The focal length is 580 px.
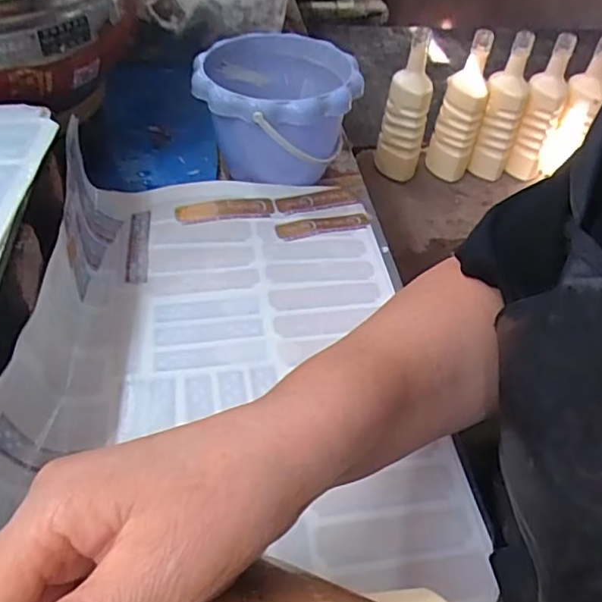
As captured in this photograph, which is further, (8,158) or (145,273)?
(145,273)

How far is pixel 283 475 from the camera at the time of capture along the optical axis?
191mm

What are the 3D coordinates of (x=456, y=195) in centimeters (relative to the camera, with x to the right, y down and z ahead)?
(29.2, -19.6, 108.3)

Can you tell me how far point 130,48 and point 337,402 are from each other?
0.65 metres

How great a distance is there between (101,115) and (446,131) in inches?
26.19

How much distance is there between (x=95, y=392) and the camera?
0.40 m

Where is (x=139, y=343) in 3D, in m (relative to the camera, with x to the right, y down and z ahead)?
(-0.123, 0.032, 0.440)

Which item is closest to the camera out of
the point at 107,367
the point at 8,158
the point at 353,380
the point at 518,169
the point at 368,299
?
the point at 353,380

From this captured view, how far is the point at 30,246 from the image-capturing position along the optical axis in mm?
350

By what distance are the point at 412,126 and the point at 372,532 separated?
807 millimetres

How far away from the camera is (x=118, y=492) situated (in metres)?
0.18

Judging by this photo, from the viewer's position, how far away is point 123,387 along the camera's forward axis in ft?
1.35

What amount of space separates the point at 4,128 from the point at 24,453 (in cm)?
21.3

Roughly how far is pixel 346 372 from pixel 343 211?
350 millimetres

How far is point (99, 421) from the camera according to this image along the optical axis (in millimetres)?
386

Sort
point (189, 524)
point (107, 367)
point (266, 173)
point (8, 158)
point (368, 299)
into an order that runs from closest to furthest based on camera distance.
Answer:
point (189, 524)
point (8, 158)
point (107, 367)
point (368, 299)
point (266, 173)

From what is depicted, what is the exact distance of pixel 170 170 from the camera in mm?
594

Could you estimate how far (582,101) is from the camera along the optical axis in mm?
1036

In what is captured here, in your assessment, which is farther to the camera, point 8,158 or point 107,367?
point 107,367

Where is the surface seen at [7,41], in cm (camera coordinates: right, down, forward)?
(-20.0, -17.7, 39.1)

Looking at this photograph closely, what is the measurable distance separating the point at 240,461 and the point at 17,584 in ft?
0.24

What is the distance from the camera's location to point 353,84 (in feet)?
1.71

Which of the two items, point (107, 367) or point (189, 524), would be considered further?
point (107, 367)
